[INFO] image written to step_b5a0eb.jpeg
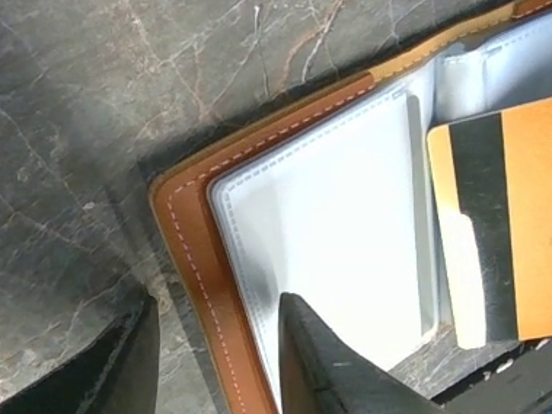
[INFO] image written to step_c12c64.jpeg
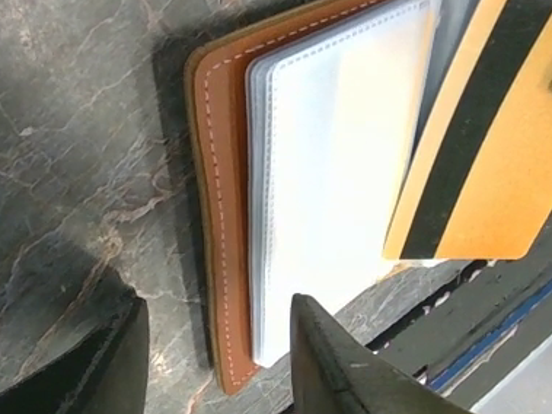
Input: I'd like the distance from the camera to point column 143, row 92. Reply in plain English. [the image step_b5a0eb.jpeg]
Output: About 0.12 meters from the camera.
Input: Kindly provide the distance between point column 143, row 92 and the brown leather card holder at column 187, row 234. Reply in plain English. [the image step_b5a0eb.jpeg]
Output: About 0.03 meters apart.
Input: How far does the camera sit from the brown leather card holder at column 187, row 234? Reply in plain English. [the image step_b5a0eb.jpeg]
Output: Close to 0.14 meters.
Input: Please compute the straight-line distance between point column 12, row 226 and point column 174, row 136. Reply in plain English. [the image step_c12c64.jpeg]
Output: I get 0.04 meters.
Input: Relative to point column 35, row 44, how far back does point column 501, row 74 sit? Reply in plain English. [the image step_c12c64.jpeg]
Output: Depth difference is 0.07 meters.
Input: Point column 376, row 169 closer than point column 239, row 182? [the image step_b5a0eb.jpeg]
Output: no
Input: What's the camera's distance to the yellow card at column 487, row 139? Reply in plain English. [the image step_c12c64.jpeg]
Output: Roughly 0.19 meters from the viewpoint.
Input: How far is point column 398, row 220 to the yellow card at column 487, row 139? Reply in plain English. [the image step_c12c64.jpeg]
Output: Best guess: 0.03 meters.
